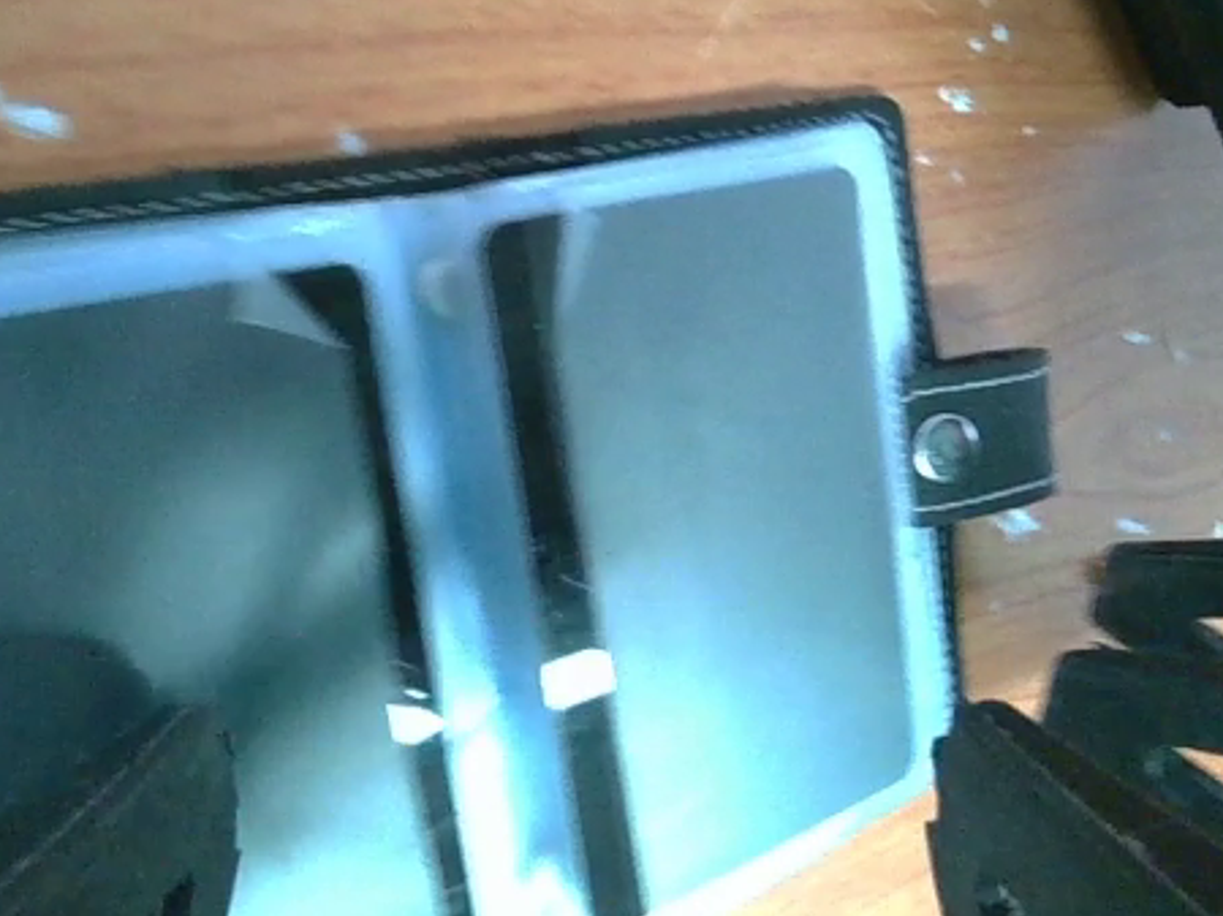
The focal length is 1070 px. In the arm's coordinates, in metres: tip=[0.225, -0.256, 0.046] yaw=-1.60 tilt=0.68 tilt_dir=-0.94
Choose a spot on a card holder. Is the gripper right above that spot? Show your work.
Card holder: at (493, 466)
Spot straight below the gripper: (461, 696)
Gap right in the image ~ 0.003 m
Gap up in the image ~ 0.025 m
Image right, in the arm's axes = (cos(yaw), sin(yaw)) = (cos(-1.60), sin(-1.60)) = (-0.029, -1.000)
Image up, in the arm's axes = (-sin(yaw), cos(yaw)) = (1.000, -0.029)
Move = gap right * image right + gap up * image up = 0.003 * (-0.029, -1.000) + 0.025 * (1.000, -0.029) = (0.025, -0.004) m
Target = tip + move = (0.225, -0.256) + (0.025, -0.004) = (0.250, -0.260) m
Length of the move = sqrt(0.025**2 + (-0.004)**2) = 0.025 m
Lined up (within 0.02 m)? 0.025 >= 0.02, so no
